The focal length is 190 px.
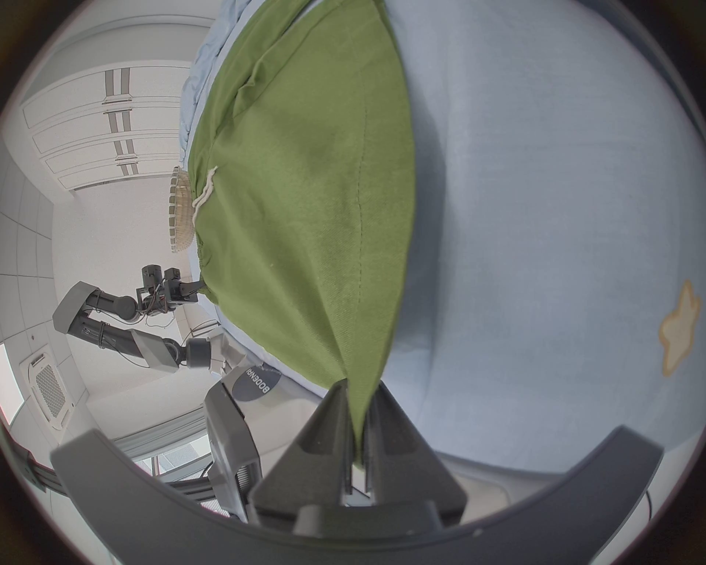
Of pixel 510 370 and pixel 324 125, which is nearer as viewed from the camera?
pixel 510 370

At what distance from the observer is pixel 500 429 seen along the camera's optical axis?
0.06m

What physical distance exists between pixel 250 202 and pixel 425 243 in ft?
0.49

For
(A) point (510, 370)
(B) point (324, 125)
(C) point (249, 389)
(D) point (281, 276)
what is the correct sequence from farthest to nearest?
1. (C) point (249, 389)
2. (D) point (281, 276)
3. (B) point (324, 125)
4. (A) point (510, 370)

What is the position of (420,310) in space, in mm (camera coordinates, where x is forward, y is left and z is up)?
(85, -32, -12)

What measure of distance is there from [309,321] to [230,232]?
0.481 ft

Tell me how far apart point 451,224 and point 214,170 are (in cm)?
27.7

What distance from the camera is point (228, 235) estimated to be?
19.0 cm

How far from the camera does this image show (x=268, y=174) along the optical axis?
12.0 cm

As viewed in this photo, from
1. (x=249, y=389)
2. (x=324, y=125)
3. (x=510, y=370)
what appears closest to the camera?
(x=510, y=370)

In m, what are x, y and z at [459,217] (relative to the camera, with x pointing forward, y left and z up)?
(0.065, -0.041, 0.025)

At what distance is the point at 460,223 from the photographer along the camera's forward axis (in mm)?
65

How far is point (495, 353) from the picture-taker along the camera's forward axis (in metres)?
0.07

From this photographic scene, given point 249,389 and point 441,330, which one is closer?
point 441,330

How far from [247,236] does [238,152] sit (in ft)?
0.29

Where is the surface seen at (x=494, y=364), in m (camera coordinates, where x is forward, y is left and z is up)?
(0.065, -0.061, -0.034)

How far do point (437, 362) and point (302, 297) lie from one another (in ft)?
0.30

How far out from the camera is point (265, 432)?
0.16 metres

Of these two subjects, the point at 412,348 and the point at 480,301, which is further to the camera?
the point at 412,348

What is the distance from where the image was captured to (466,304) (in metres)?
0.07

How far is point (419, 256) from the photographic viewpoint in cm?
8.0

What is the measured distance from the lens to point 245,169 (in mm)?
145

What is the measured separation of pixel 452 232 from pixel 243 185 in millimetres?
178
